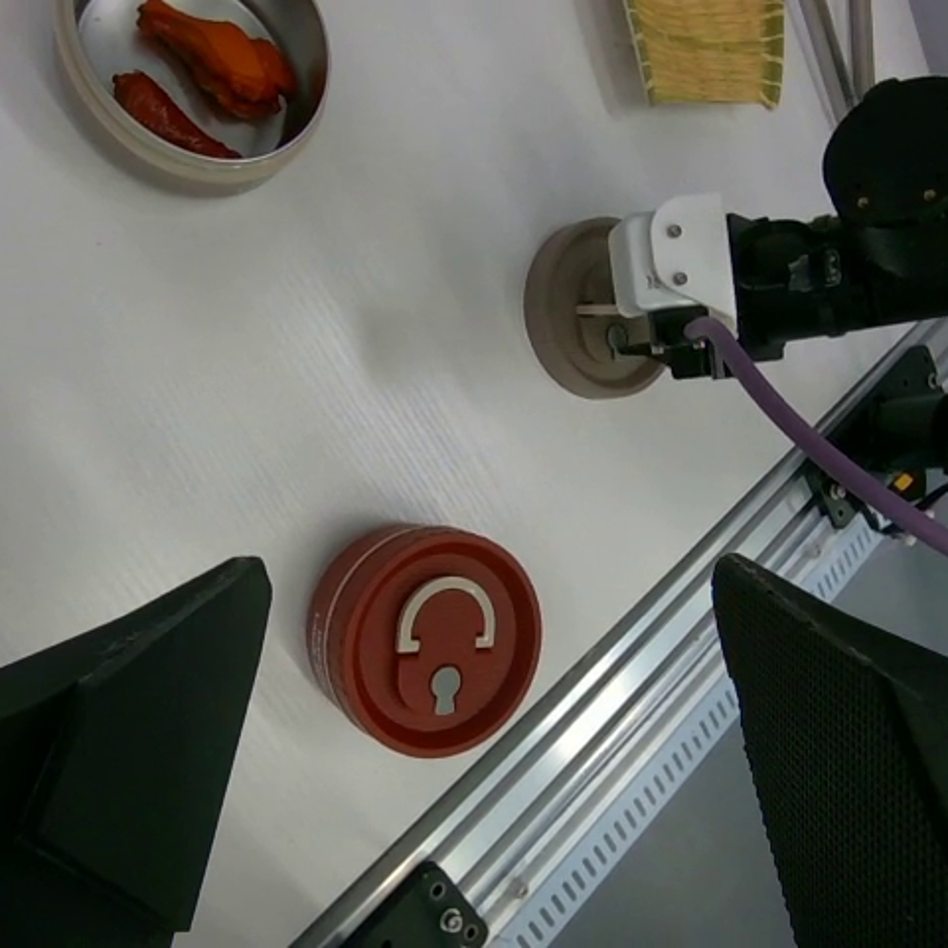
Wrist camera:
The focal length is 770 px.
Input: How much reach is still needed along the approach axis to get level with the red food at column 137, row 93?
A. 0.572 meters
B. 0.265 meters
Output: B
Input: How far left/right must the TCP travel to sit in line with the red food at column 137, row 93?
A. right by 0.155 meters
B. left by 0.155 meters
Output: B
